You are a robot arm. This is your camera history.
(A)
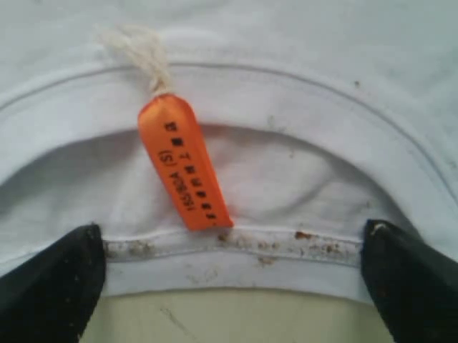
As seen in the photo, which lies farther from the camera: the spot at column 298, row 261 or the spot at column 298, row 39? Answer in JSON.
{"estimate": "spot at column 298, row 261"}
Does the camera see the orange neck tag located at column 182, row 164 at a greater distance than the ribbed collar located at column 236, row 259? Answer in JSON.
{"estimate": false}
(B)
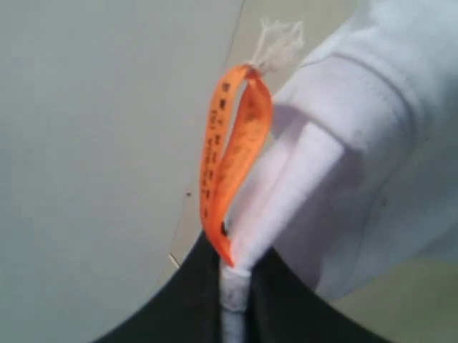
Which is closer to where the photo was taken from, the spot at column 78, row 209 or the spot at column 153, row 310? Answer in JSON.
{"estimate": "spot at column 153, row 310"}
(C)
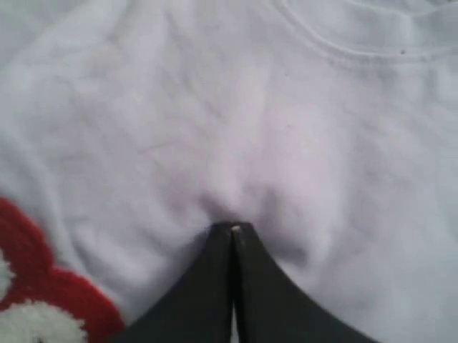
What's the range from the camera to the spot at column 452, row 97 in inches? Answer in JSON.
{"estimate_in": 5.6}
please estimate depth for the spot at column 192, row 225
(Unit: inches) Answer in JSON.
{"estimate_in": 4.6}
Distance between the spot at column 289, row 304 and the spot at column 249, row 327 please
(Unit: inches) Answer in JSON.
{"estimate_in": 0.5}
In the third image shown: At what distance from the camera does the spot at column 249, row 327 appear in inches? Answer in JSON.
{"estimate_in": 2.4}
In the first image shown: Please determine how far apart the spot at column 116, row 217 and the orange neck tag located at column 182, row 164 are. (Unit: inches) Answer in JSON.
{"estimate_in": 1.5}
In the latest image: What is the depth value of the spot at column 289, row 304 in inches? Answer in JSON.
{"estimate_in": 2.8}
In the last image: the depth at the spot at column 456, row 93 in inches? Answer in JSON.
{"estimate_in": 5.6}
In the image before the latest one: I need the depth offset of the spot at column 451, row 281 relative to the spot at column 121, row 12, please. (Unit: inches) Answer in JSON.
{"estimate_in": -4.9}
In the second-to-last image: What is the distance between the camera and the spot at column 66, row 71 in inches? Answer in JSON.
{"estimate_in": 16.4}
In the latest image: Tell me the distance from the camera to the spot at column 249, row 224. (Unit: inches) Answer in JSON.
{"estimate_in": 4.4}
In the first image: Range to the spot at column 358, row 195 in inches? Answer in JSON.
{"estimate_in": 4.6}
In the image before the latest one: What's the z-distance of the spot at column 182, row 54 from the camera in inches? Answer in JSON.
{"estimate_in": 18.7}
